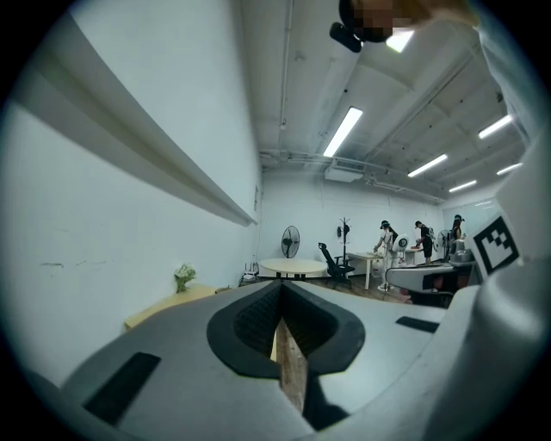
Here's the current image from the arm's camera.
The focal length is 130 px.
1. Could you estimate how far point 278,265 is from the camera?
1.7 metres.
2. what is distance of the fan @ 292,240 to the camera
3.1 metres.
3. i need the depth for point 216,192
1.1 metres.
